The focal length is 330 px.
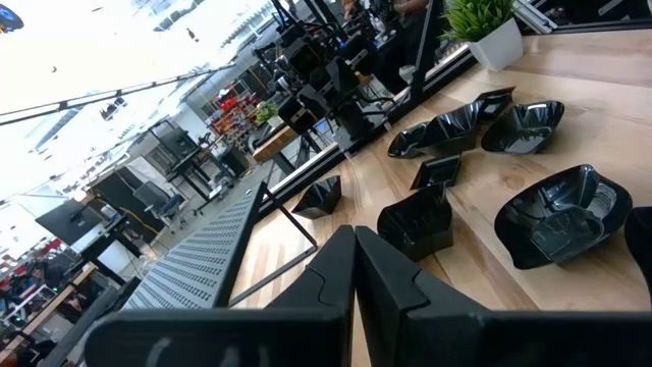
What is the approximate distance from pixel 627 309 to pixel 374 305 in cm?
20.7

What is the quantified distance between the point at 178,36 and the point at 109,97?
1.167 metres

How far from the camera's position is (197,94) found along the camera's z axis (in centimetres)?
442.1

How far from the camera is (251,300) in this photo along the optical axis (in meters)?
0.575

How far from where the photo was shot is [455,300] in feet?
0.202

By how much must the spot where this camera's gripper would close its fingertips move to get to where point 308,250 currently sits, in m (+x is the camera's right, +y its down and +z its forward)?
(-0.046, 0.095, 0.477)

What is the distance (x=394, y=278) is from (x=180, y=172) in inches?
170.81

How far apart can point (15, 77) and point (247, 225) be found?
484.6 cm

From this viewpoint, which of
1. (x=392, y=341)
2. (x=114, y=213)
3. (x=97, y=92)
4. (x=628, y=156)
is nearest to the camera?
(x=392, y=341)

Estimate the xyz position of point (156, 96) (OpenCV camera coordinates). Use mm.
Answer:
(-2281, -1191, 4342)

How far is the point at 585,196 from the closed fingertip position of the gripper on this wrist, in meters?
0.247

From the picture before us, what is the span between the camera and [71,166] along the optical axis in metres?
3.836

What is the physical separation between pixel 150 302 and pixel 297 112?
36.0 cm

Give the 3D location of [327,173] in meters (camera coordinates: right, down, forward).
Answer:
(-0.003, -0.033, 0.891)

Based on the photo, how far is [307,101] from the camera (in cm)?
56.1

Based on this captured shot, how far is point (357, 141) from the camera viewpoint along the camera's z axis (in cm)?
81.2

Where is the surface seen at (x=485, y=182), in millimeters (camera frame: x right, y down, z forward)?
(180, -4, 376)

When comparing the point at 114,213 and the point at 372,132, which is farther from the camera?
the point at 114,213

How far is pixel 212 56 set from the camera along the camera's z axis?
4.365 metres

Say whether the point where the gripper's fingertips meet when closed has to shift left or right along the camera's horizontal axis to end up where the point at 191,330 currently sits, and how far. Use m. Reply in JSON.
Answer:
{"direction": "left", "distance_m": 0.025}

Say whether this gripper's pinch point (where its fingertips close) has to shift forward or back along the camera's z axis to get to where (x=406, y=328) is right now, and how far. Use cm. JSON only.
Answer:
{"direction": "back", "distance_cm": 5.0}

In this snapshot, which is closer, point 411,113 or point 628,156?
point 628,156

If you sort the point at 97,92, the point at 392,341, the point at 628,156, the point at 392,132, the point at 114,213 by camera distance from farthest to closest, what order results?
the point at 97,92 → the point at 114,213 → the point at 392,132 → the point at 628,156 → the point at 392,341

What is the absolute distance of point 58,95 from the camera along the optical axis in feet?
12.884

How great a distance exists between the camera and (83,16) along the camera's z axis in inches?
149.36

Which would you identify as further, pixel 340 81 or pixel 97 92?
pixel 97 92

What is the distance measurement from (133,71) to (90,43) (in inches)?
20.56
